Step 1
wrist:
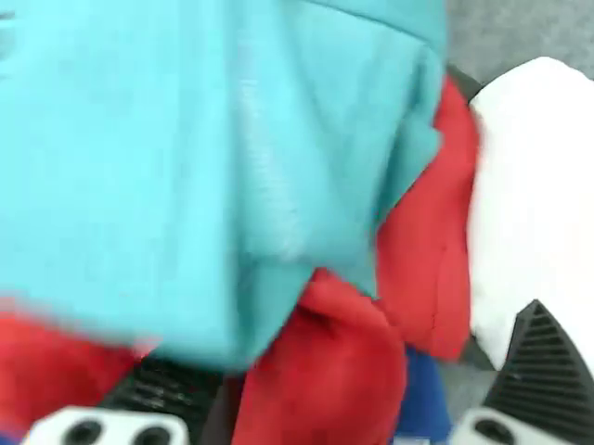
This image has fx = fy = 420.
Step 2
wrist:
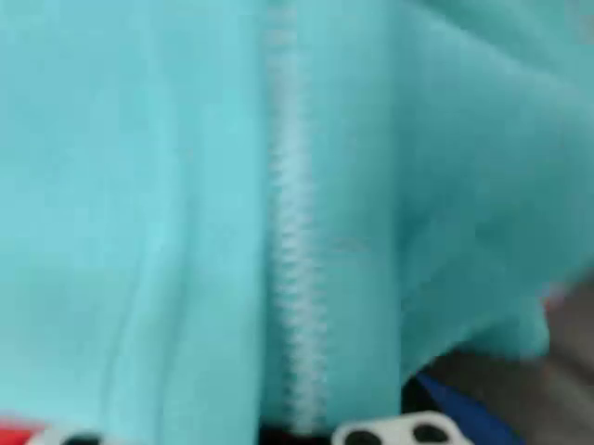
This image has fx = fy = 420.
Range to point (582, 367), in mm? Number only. 136
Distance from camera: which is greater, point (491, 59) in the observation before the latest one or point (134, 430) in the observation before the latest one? point (491, 59) in the observation before the latest one
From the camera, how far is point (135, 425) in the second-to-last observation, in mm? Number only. 72
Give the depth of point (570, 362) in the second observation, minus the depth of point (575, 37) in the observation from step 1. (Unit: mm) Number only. -41
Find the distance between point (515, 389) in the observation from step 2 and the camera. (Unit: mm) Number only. 145
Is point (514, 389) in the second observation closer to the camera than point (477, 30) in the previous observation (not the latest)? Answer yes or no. Yes.
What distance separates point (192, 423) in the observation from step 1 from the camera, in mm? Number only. 79
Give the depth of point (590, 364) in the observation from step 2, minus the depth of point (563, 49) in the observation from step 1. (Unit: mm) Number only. -42
